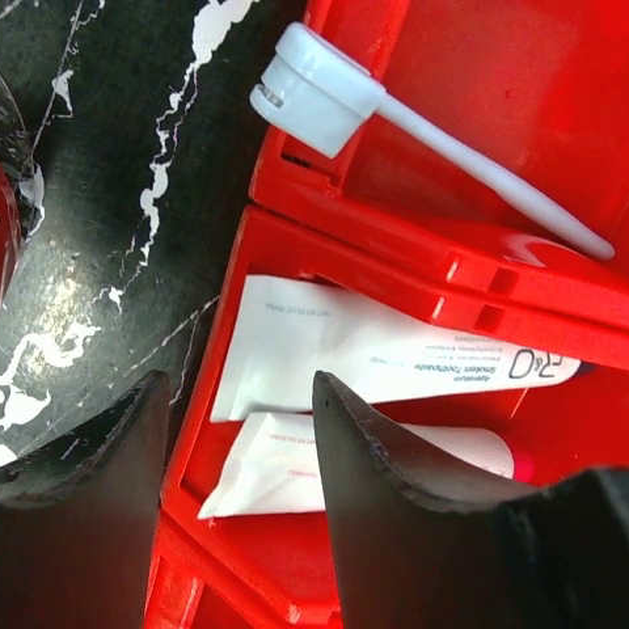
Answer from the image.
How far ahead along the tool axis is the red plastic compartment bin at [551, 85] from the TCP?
11.0 cm.
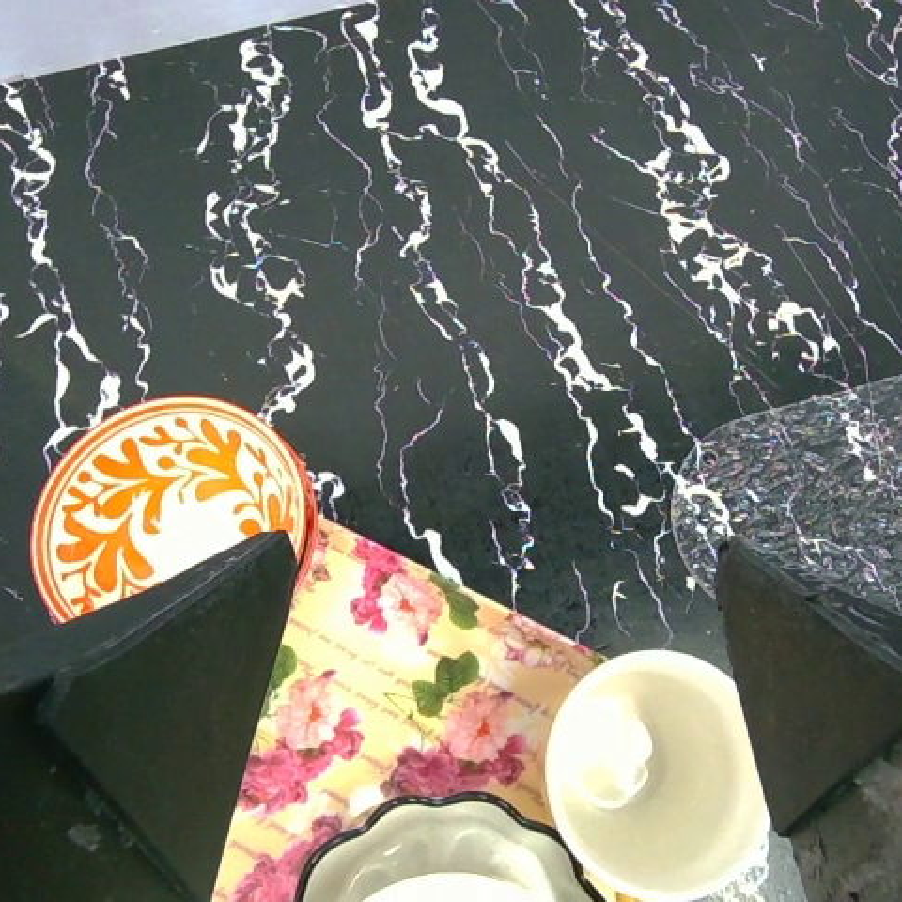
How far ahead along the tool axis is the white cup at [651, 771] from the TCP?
1.6 cm.
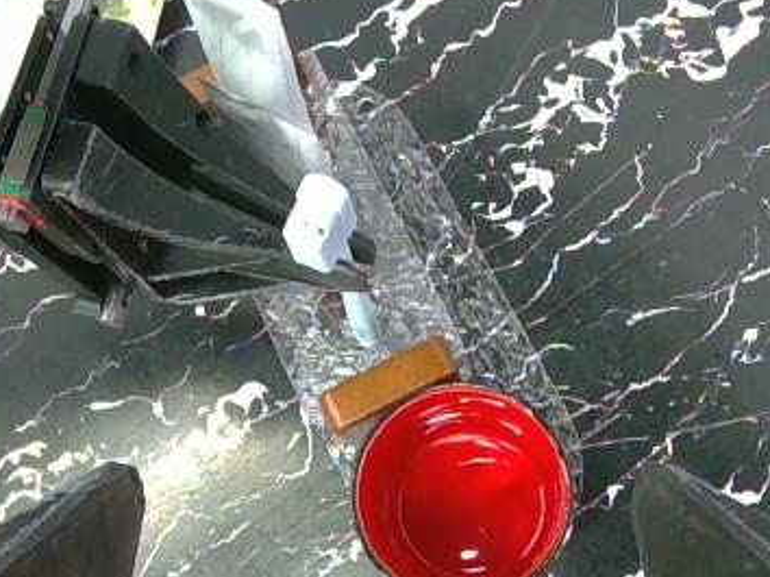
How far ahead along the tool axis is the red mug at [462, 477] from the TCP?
12.6 cm.
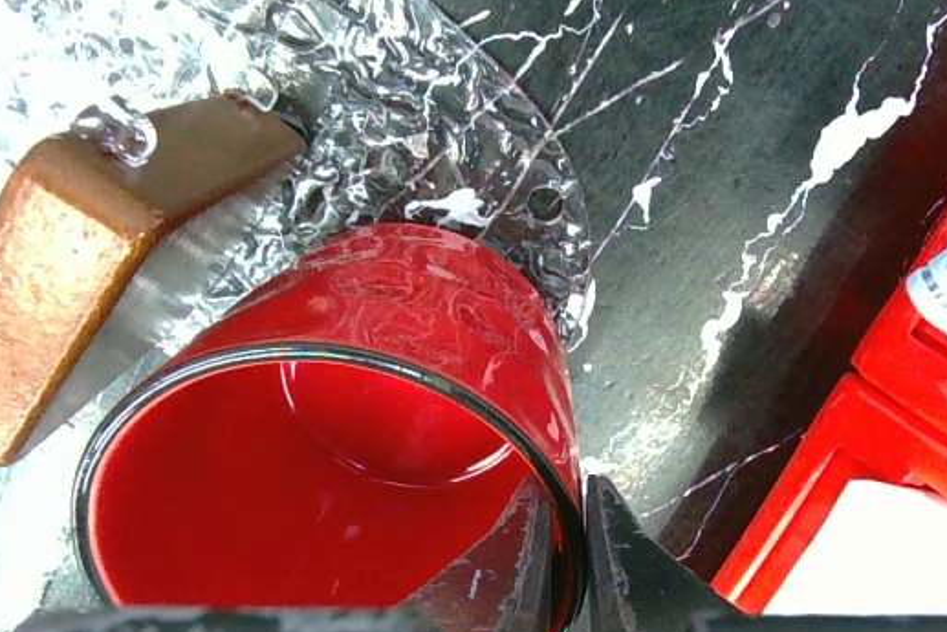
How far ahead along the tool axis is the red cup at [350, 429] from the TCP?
3.6 cm.
